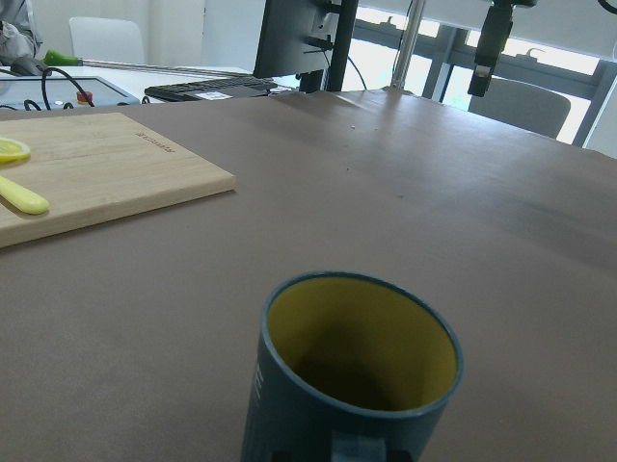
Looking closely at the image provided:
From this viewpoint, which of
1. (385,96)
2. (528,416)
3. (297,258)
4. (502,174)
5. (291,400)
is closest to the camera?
(291,400)

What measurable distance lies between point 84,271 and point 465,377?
28.2 cm

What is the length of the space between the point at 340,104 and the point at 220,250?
28.58 inches

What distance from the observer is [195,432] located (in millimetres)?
232

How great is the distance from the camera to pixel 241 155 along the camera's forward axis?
0.60 meters

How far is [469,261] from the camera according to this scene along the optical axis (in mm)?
461

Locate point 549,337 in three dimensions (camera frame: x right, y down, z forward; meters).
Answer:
(0.198, 0.086, 0.369)

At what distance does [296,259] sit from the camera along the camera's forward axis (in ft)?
1.31

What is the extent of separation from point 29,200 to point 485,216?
0.50m

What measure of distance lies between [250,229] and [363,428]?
0.998ft

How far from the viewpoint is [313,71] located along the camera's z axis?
4.291 feet

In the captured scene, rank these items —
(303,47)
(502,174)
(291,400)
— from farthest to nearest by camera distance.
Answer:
(303,47), (502,174), (291,400)

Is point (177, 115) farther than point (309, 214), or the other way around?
point (177, 115)

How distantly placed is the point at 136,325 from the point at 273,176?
12.12 inches

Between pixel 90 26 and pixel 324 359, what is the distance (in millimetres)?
2195

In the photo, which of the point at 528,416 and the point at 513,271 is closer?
the point at 528,416

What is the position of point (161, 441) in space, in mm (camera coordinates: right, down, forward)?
(-74, 104, 224)

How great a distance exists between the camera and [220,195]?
0.48m

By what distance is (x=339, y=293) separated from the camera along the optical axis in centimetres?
21.2

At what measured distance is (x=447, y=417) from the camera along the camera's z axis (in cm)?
27.4

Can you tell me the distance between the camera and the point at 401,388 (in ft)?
0.70

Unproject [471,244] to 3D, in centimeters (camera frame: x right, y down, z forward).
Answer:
(18.1, 1.3, 49.7)

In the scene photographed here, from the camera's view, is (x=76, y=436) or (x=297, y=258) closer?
(x=76, y=436)
